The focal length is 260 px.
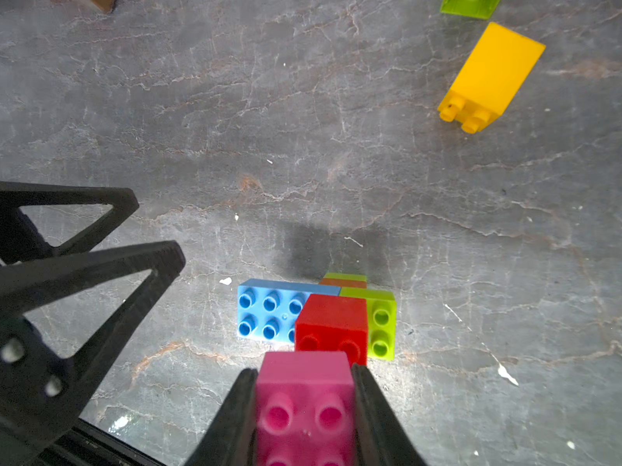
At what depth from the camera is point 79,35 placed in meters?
0.250

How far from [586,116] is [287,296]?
8.42 inches

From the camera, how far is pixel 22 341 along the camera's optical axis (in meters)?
0.088

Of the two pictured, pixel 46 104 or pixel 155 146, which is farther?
pixel 46 104

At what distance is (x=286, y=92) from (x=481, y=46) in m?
0.130

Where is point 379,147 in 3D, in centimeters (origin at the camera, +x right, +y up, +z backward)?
(5.0, 6.0, -19.6)

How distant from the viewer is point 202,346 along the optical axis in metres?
0.238

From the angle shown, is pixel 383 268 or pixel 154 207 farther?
pixel 154 207

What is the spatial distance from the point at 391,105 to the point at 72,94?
1.020 ft

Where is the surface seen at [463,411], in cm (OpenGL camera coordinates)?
(11.0, -12.1, -19.3)

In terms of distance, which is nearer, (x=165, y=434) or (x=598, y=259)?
(x=598, y=259)

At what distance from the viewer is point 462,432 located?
0.637 ft

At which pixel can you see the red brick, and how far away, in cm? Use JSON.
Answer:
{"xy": [331, 319], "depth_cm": 12.0}

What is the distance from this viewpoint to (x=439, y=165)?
18.8 centimetres

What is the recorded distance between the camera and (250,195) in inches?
8.67

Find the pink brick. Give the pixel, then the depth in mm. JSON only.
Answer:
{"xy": [303, 407], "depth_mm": 80}

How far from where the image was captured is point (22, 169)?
10.92 inches

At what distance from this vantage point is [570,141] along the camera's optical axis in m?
0.171
